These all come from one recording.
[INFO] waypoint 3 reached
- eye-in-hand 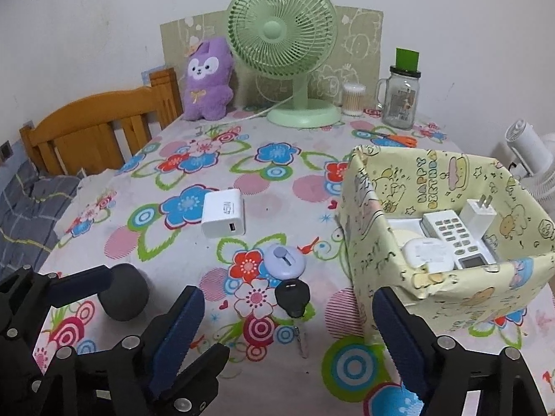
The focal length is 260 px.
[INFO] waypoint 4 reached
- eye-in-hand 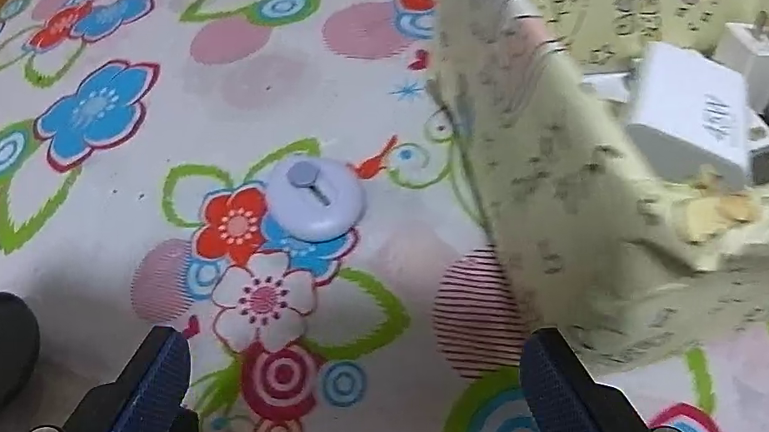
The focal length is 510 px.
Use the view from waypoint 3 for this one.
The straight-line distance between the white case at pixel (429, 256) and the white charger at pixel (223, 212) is two hundred fourteen millimetres.
